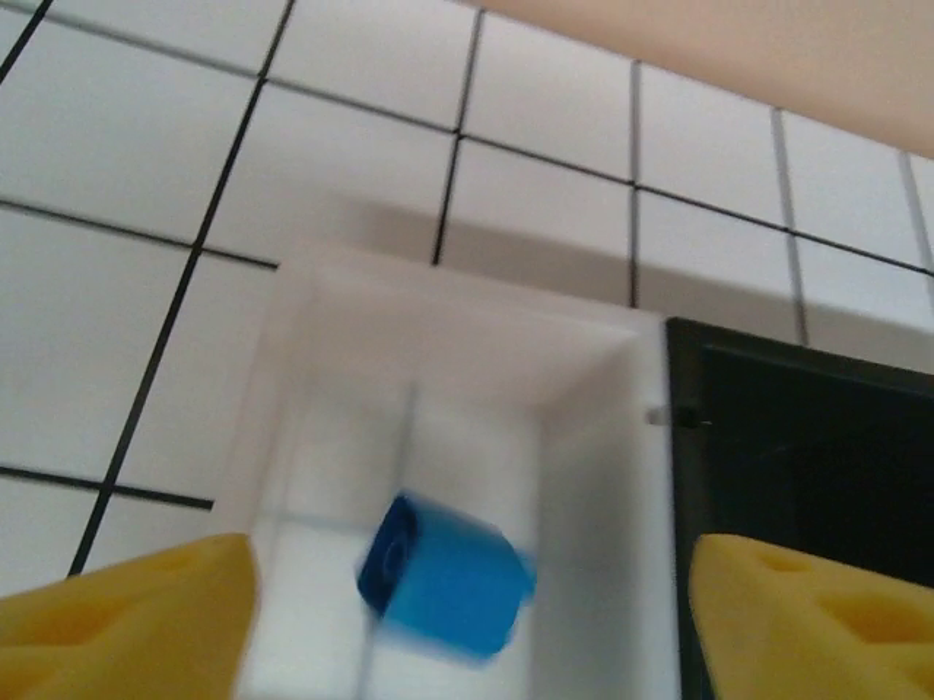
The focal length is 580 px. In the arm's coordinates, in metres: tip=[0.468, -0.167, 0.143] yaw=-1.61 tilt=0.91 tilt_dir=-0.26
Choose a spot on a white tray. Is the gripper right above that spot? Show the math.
White tray: at (493, 400)
Spot straight below the gripper: (388, 584)
Error right in the picture ~ 0.043 m
Error up in the picture ~ 0.071 m
Picture right, in the arm's axes = (cos(yaw), sin(yaw)) = (cos(-1.61), sin(-1.61)) = (-0.039, -0.999)
Picture up, in the arm's axes = (-sin(yaw), cos(yaw)) = (0.999, -0.039)
Move = error right * picture right + error up * picture up = 0.043 * (-0.039, -0.999) + 0.071 * (0.999, -0.039) = (0.069, -0.046) m
Goal = tip + move = (0.468, -0.167) + (0.069, -0.046) = (0.537, -0.213) m
Distance to move = sqrt(0.069**2 + (-0.046)**2) = 0.083 m
Lined up (within 0.02 m)? 0.083 >= 0.02, so no
